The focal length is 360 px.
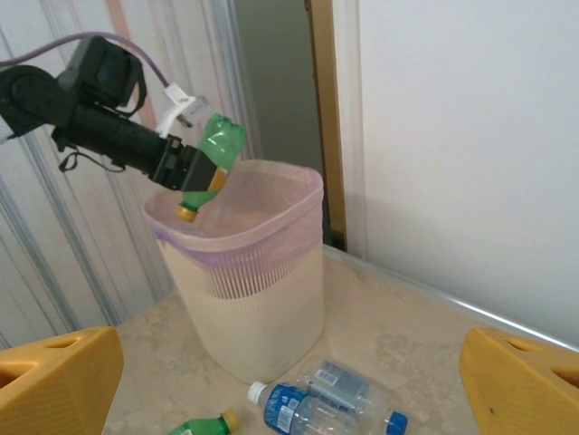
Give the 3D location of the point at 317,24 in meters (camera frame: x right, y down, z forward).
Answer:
(0.063, -0.403, 0.752)

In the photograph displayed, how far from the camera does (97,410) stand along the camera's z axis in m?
0.09

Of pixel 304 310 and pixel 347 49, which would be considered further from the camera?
pixel 347 49

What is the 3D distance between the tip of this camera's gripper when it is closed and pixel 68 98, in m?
0.41

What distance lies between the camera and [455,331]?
25.06 inches

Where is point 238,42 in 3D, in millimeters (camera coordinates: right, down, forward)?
(-117, -414, 850)

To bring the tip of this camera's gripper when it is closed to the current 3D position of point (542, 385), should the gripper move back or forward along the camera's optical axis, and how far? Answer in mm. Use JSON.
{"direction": "back", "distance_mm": 29}

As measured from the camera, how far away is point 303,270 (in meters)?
0.56

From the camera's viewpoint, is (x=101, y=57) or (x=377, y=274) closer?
(x=101, y=57)

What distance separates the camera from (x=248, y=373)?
1.914 ft

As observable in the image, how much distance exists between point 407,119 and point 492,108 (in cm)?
15.8

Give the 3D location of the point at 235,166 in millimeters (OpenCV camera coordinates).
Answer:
(-98, -92, 674)

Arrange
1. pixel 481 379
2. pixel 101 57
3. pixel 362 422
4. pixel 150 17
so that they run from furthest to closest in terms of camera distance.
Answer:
pixel 150 17 > pixel 362 422 > pixel 101 57 > pixel 481 379

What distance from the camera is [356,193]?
881 mm

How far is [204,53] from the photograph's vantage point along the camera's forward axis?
0.82 metres

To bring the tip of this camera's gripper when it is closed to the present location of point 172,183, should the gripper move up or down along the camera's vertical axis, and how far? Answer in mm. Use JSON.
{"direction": "up", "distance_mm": 75}

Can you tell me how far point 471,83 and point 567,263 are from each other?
339 millimetres

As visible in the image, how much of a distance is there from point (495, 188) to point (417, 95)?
0.22 m

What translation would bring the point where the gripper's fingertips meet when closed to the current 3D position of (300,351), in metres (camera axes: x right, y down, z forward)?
(0.023, 0.202, 0.525)

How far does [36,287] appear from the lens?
701 mm

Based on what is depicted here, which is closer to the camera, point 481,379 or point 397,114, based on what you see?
point 481,379

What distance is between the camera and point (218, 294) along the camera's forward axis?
49.1 cm

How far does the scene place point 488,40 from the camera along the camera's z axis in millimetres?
545

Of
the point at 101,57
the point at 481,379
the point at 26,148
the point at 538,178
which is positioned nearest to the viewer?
the point at 481,379

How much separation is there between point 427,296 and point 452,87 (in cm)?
40.1

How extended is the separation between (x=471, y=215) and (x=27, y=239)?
850 millimetres

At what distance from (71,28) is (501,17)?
2.355 feet
